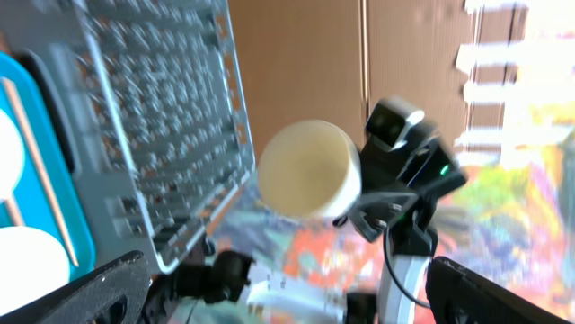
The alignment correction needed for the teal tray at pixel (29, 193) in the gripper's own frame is 30.0 cm left and 10.7 cm down.
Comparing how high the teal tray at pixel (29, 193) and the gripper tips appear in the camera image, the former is higher.
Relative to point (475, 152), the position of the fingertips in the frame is lower.
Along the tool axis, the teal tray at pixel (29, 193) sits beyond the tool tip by 21.3 cm.
